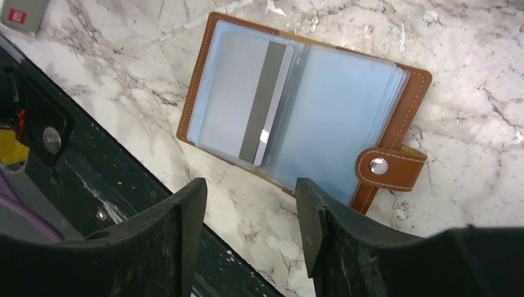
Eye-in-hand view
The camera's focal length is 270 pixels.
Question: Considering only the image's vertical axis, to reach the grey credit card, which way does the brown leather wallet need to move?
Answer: up

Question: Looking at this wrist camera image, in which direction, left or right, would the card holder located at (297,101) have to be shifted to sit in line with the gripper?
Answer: left

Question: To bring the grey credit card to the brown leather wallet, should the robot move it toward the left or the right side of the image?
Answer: right

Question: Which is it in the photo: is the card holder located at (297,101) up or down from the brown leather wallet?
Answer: up

